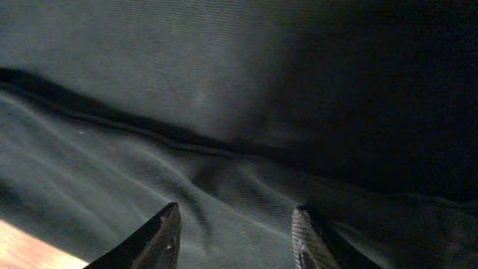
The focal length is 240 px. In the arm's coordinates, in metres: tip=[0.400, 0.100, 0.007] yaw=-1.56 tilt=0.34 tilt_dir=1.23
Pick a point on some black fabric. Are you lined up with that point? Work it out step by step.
Black fabric: at (199, 104)
Where the gripper would land: (245, 204)
Gap right in the image ≈ -0.023 m
Gap up in the image ≈ 0.042 m
Image right, in the arm's axes = (cos(yaw), sin(yaw)) = (cos(-1.56), sin(-1.56)) = (0.011, -1.000)
Image up, in the arm's axes = (-sin(yaw), cos(yaw)) = (1.000, 0.011)
Move = gap right × image right + gap up × image up = -0.023 × (0.011, -1.000) + 0.042 × (1.000, 0.011) = (0.042, 0.023) m
Target = tip + move = (0.400, 0.100) + (0.042, 0.023) = (0.442, 0.123) m
Length of the move = √(0.042² + 0.023²) = 0.048 m
Lined up (within 0.02 m)? 0.048 ≥ 0.02, so no
